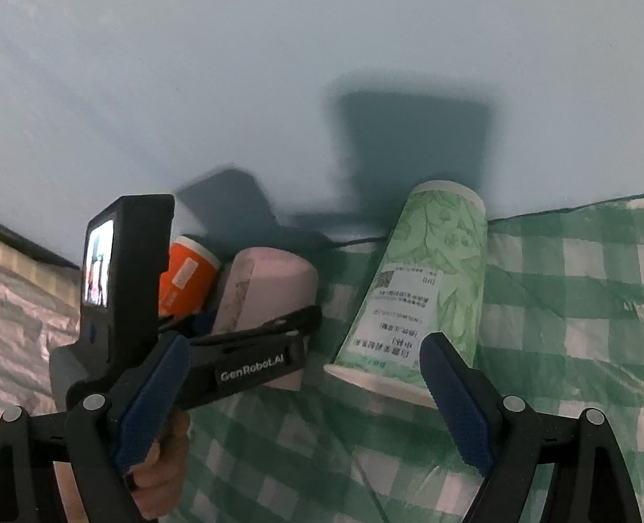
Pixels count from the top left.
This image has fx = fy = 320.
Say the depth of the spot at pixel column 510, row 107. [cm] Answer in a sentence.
The spot at pixel column 510, row 107 lies at roughly 14 cm from the camera.
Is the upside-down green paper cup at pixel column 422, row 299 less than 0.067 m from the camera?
no
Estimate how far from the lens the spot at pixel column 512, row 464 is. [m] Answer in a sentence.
The camera sees the spot at pixel column 512, row 464 at a depth of 0.05 m.
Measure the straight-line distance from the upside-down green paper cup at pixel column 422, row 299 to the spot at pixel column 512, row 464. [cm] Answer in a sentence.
Measured point to point, the upside-down green paper cup at pixel column 422, row 299 and the spot at pixel column 512, row 464 are 10 cm apart.
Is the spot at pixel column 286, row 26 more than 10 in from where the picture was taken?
no
